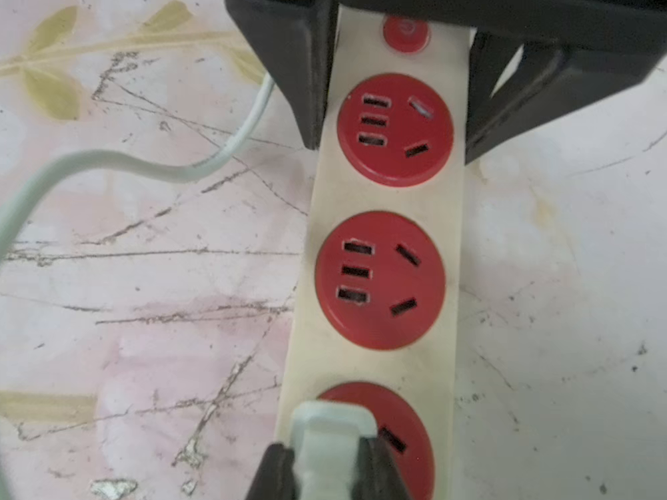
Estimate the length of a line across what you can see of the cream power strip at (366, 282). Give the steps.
Real size ≈ 4.7 cm
Edges: (298, 280), (458, 286)
Size in the image = √((458 − 298)² + (286 − 280)²) = 160 px
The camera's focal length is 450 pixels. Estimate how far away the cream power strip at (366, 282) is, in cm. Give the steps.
Distance = focal length × real size / size in the image = 450 × 4.7 / 160 = 13.2 cm
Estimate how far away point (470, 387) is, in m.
0.152
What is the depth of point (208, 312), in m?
0.157
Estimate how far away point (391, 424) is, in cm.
11.4
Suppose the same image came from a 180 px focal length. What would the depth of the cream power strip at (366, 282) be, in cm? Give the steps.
Distance = focal length × real size / size in the image = 180 × 4.7 / 160 = 5.3 cm
